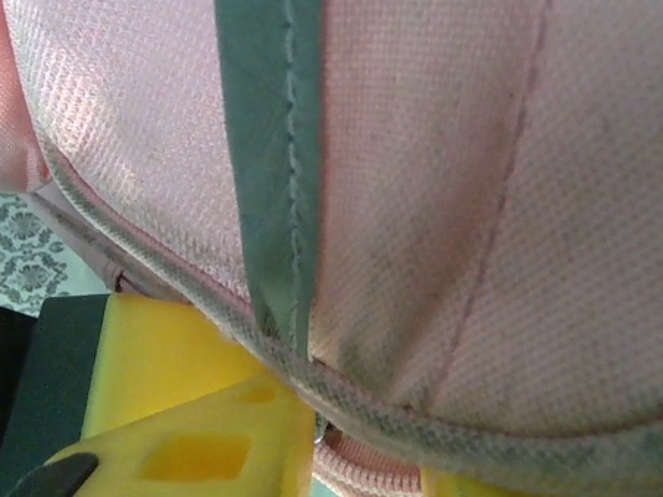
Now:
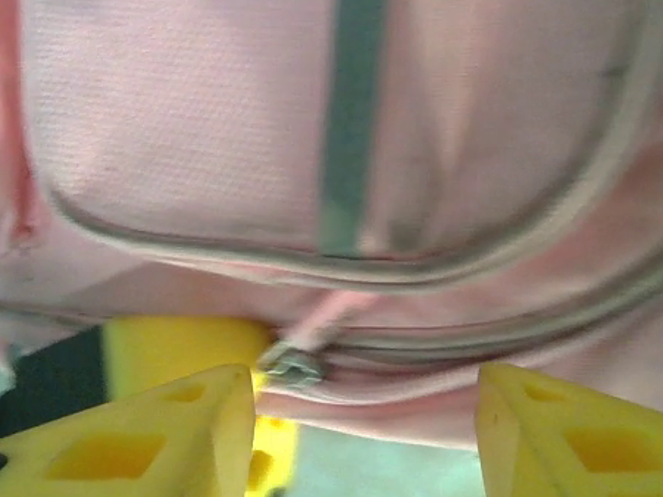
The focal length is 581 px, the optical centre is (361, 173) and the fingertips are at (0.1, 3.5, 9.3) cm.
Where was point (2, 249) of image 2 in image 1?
[36, 183]
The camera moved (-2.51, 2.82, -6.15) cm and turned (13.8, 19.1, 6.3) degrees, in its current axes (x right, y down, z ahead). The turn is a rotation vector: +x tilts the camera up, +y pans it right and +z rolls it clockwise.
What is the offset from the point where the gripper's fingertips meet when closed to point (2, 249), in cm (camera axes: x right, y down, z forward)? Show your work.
In image 1: (36, 183)
Lens distortion: small
With the camera's turn undone = (36, 183) rotated by (-13.8, -19.1, -6.3) degrees = (-307, 418)
Shift in x = -307 - 2 = -309 px
Pixels from centre = -307 - 361 = -668 px
Depth = (focal length · move right - pixels from centre · move ahead) / shift = (581 · (-2.51) - (-668) · (-6.15)) / (-309) = (-1458.31 - 4108.2) / (-309) = -5566.51 / (-309) = 18.0 cm
Right of the camera ≈ -11.3 cm
Down from the camera ≈ 2.4 cm
Offset = (right, down, depth) - fingertips = (-11.3, 2.4, 18.0) - (0.1, 3.5, 9.3) = (-11.4, -1.1, 8.7) cm
Is that point where the fingertips would close? no
